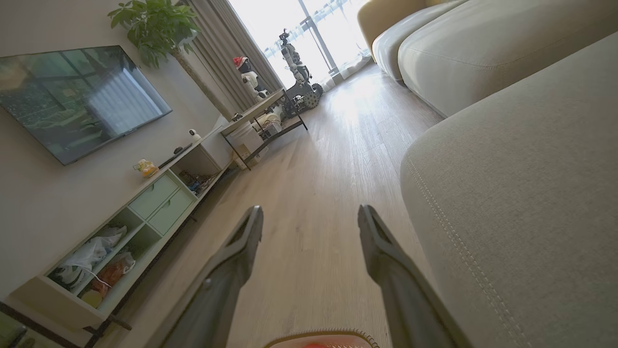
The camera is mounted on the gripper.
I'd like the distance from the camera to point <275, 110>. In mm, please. I'd say 3556 millimetres.
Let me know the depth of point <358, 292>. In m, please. It's about 0.670 metres away.
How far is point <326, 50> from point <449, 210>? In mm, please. Straight line: 3856 millimetres.
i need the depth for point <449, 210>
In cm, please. It's roughly 29.2 centimetres from the lens.
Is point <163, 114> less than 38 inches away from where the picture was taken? No.
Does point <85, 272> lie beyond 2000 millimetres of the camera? No.
